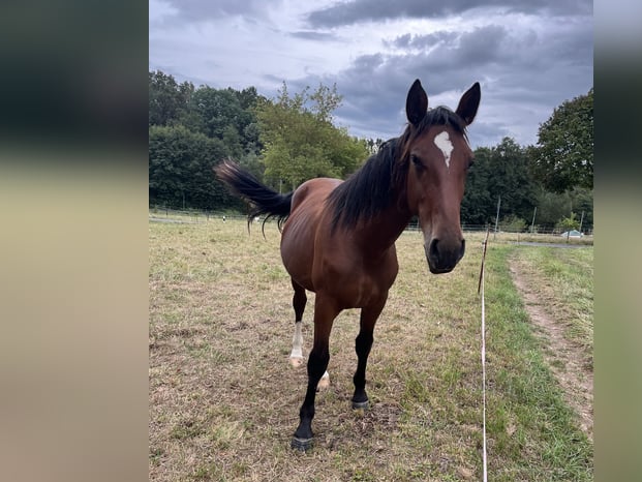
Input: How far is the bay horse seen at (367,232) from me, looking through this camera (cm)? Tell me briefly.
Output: 204cm or so.
